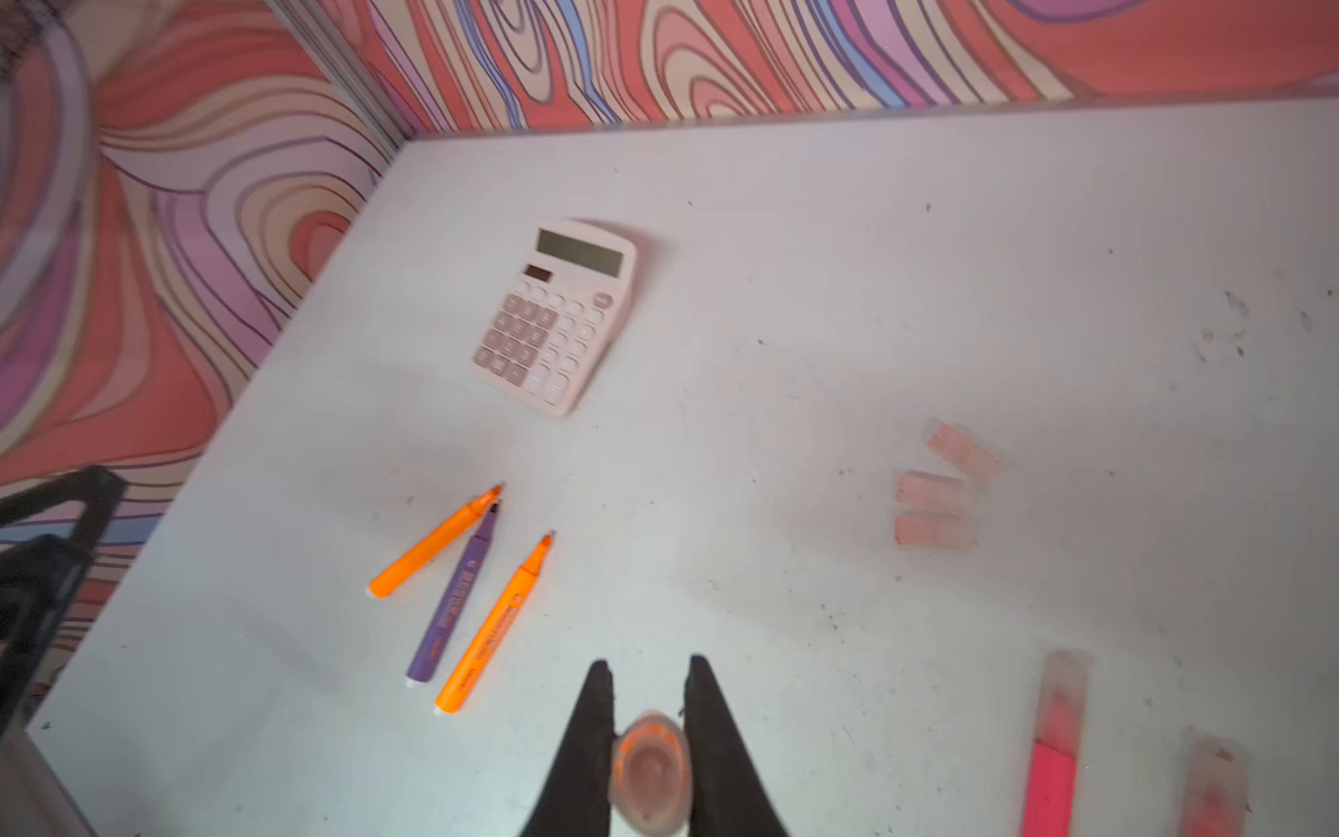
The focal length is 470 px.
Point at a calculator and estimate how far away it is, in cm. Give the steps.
Position in the image: (555, 323)
Edge pixels: (516, 396), (605, 230)
Apparent size = sqrt((605 - 516)^2 + (396 - 230)^2) = 188 px
Actual size: about 14.7 cm
Distance from the camera = focal length * actual size / apparent size = 470 * 14.7 / 188 = 36.8 cm
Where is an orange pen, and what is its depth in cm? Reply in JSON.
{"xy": [499, 620], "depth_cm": 31.2}
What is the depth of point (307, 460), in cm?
44.9
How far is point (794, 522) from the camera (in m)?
0.29
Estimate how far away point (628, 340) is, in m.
0.39
